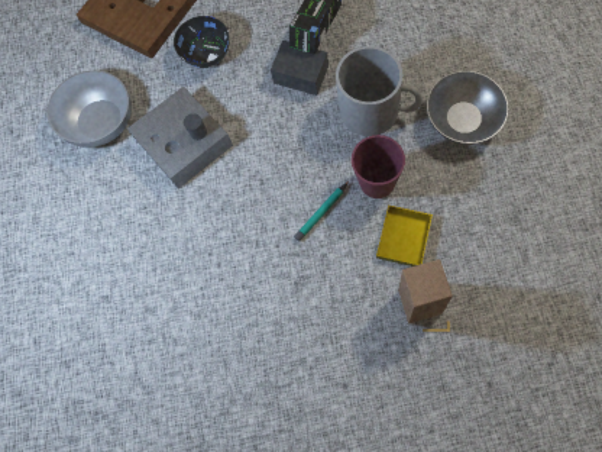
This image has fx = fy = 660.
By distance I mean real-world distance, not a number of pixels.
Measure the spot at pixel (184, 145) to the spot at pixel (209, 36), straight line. ~20.5 centimetres
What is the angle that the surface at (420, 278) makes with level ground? ~0 deg
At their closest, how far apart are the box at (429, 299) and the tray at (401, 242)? ~2.1 centimetres
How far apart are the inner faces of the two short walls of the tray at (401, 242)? ~7.2 centimetres
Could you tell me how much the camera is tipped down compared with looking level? ~72 deg
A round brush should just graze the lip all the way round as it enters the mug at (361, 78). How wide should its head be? ~8.3 centimetres
